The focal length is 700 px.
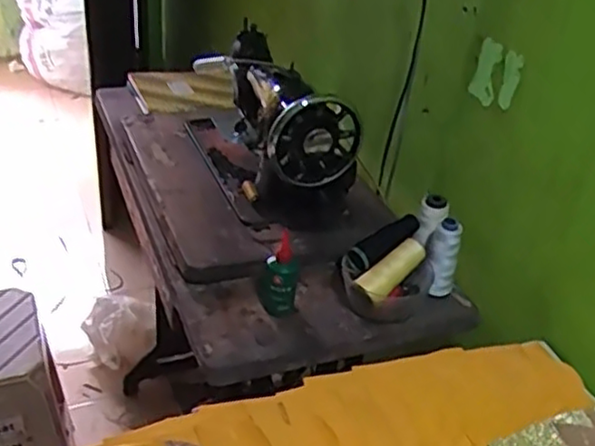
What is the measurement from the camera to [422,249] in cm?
96.8

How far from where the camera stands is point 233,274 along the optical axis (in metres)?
0.992

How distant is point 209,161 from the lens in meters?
1.278

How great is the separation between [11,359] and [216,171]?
518 millimetres

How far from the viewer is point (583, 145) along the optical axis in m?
0.837

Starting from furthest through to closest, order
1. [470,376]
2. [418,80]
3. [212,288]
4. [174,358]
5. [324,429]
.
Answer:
[174,358] > [418,80] > [212,288] > [470,376] > [324,429]

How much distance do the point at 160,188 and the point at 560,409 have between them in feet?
2.358

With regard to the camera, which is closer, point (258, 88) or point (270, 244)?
point (270, 244)

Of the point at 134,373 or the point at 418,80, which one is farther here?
the point at 134,373

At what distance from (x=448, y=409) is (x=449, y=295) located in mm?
227

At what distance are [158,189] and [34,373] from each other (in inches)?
16.59

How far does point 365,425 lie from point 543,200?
15.36 inches

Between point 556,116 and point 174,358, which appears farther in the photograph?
point 174,358

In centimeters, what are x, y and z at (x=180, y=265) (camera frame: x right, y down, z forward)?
(-16.3, 5.9, 97.9)

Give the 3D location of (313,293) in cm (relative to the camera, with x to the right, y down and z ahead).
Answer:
(2.2, 9.9, 98.6)

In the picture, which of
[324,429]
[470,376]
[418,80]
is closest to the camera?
[324,429]

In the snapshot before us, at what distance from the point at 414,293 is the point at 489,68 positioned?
0.325 m

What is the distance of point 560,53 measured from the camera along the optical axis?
83.8 cm

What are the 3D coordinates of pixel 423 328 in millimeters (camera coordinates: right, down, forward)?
(171, 144, 952)

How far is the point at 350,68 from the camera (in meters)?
1.361

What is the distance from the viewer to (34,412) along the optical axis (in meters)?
1.335

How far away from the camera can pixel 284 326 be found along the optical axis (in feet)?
3.049

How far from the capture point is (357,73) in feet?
4.438
